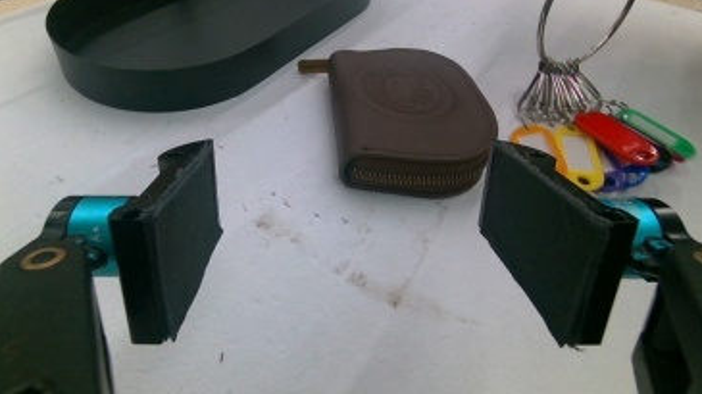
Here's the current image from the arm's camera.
How wide is the brown zip pouch where the fingers would close on it? I need it in inches. No need to be exact.
3
Which object, the brown zip pouch or the black oval tray, has more distance to the camera?
black oval tray
